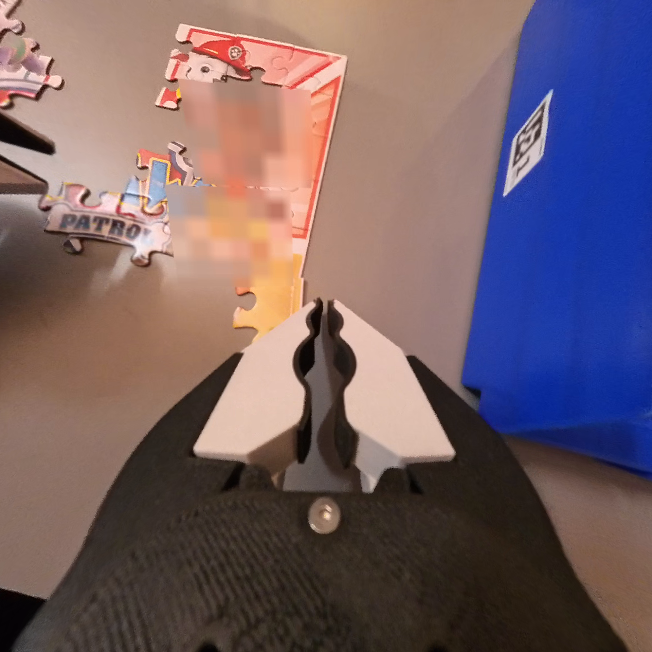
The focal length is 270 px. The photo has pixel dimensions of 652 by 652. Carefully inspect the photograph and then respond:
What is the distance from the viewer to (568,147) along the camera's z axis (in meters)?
0.108

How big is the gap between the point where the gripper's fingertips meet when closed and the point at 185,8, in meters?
0.234

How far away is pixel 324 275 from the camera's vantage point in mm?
165

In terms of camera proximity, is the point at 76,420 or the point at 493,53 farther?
the point at 493,53

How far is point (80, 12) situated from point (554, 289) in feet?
1.096

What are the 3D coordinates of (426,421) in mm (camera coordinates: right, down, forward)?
(26, 25, 72)

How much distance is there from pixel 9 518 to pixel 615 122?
0.990ft

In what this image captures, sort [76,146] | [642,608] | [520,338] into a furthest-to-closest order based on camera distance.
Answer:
[76,146] > [642,608] > [520,338]

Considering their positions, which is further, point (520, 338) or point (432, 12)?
point (432, 12)

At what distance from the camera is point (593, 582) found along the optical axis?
5.58 inches

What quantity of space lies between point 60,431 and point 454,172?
0.276m

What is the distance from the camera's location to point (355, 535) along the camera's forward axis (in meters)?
0.047

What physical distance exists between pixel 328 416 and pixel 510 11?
12.48 inches

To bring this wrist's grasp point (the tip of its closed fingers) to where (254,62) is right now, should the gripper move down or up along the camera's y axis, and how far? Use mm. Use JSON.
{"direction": "up", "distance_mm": 166}

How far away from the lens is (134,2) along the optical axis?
0.191m

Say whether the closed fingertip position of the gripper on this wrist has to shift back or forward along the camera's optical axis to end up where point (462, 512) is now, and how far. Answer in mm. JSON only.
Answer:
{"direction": "back", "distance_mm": 99}

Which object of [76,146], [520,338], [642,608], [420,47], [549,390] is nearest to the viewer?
[549,390]

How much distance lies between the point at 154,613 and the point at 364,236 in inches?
6.68

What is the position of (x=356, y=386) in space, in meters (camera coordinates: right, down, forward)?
(0.009, 0.018, 0.082)

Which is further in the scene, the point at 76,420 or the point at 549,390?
the point at 76,420

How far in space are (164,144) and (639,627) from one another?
37.7 cm

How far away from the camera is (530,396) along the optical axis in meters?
0.094

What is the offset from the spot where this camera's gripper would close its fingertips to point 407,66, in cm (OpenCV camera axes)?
(5.7, -16.7, 3.9)

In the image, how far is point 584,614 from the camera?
0.138 ft

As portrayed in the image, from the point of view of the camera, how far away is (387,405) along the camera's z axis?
76 millimetres

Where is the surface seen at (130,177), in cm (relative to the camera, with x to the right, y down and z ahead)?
(-12.2, -9.3, 17.0)

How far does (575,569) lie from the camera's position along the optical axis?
14.3cm
